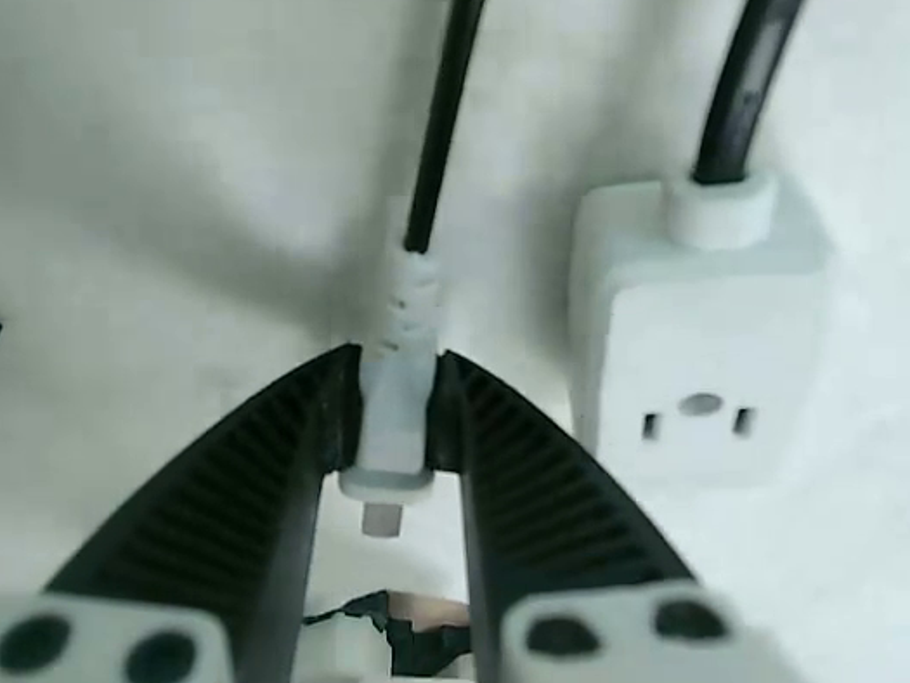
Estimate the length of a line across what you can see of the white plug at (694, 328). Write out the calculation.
True span ≈ 3.3 cm
Edge pixels: (571, 328), (822, 328)
Span in pixels = 822 − 571 = 251 px
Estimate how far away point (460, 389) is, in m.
0.12
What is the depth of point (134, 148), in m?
0.11
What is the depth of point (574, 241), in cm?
11.3
